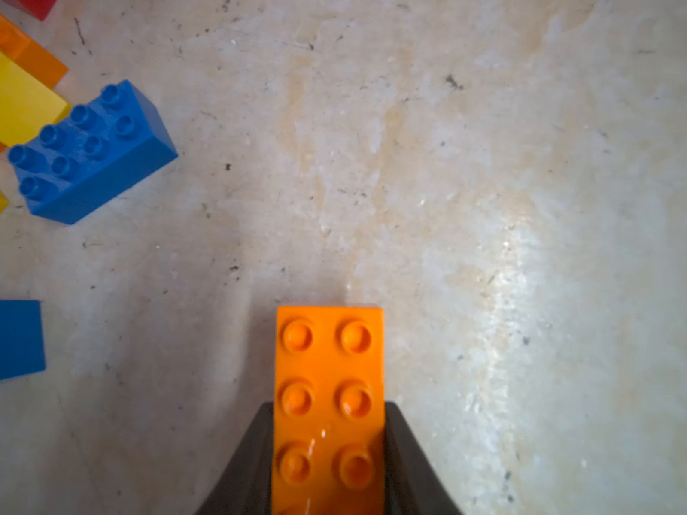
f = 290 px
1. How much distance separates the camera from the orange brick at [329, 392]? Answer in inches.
3.2 inches.
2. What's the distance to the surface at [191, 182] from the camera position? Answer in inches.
5.4 inches.
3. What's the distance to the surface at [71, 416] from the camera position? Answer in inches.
4.9 inches.
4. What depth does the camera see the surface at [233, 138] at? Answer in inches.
5.5 inches.
